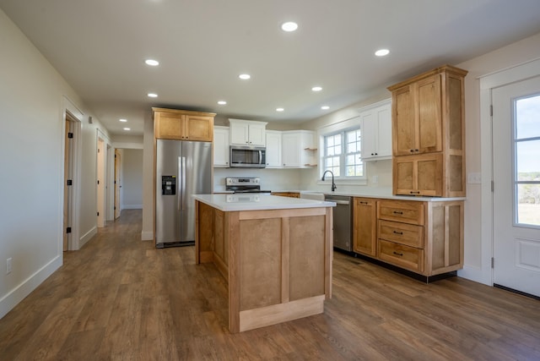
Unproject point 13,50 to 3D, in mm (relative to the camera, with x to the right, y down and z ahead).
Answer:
(-2213, -1119, 2373)

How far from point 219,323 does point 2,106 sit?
2.46 metres

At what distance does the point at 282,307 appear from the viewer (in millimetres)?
2115

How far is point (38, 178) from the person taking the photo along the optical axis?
2891 millimetres

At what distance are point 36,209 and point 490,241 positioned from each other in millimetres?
4748

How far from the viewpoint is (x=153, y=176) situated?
496 cm

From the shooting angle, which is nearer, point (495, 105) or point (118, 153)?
point (495, 105)

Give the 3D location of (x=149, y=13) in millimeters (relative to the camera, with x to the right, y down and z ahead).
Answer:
(-971, -1342, 2225)

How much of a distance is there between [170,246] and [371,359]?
3828 mm

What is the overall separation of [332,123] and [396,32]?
291cm

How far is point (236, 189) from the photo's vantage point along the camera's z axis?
18.7ft

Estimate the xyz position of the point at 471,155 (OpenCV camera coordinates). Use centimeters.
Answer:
(223, -28, 305)

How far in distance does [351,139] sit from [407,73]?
170 cm

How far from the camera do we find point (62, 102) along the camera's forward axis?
140 inches

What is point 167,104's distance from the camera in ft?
15.7

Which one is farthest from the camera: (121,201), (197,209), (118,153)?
(121,201)

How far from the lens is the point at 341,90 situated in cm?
408

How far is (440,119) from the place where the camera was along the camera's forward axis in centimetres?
300

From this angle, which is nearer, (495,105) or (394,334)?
(394,334)

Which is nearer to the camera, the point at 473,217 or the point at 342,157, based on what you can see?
the point at 473,217

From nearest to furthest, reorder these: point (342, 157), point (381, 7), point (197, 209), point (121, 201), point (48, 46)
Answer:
1. point (381, 7)
2. point (48, 46)
3. point (197, 209)
4. point (342, 157)
5. point (121, 201)

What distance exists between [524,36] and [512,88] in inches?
18.1

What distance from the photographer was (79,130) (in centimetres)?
441
